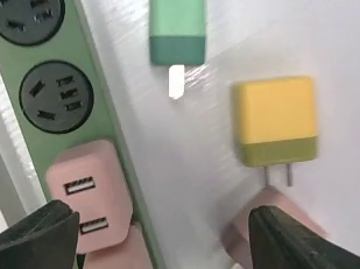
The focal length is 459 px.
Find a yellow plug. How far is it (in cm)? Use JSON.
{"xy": [274, 119], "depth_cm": 23.6}
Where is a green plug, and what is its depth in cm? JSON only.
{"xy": [177, 14], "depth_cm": 21.0}
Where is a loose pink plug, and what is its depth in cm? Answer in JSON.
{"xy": [239, 236], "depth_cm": 25.3}
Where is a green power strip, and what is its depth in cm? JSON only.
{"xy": [40, 52], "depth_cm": 22.1}
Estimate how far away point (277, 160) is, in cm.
24.1
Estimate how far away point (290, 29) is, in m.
0.254
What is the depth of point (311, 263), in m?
0.090
